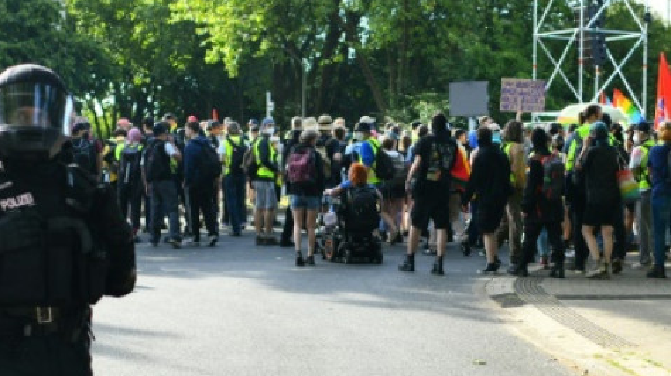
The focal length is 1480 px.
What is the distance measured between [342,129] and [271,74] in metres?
34.7

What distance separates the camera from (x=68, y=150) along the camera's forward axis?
5.00 metres

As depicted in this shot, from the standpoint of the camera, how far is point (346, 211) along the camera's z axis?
19295mm

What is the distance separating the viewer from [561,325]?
12909 millimetres

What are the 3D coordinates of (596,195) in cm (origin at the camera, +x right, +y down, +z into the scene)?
(295, 9, 1693)

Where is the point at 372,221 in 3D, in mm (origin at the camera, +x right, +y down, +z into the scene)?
(472, 430, 19136)

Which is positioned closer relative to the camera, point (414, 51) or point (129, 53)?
point (414, 51)

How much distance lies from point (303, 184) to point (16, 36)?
37.1 metres

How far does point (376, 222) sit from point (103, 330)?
7.39 meters

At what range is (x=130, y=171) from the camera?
23009mm

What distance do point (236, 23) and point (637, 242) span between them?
28438mm

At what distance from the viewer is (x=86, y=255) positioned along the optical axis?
4.75 m

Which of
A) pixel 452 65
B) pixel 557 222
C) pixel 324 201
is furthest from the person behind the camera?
pixel 452 65

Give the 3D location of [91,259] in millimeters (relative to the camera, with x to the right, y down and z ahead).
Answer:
(-794, 231, 4769)

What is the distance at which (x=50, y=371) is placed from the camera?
15.4ft

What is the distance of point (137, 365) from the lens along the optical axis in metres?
10.4

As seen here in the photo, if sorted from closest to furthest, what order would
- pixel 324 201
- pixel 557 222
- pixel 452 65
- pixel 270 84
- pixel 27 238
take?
pixel 27 238 < pixel 557 222 < pixel 324 201 < pixel 452 65 < pixel 270 84

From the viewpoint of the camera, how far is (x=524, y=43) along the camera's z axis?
54.6m

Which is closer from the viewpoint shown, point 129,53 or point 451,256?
point 451,256

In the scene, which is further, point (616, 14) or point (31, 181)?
point (616, 14)

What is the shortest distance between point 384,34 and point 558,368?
34.7 meters

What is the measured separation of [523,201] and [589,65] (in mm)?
41101

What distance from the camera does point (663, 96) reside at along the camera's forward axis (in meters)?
27.4
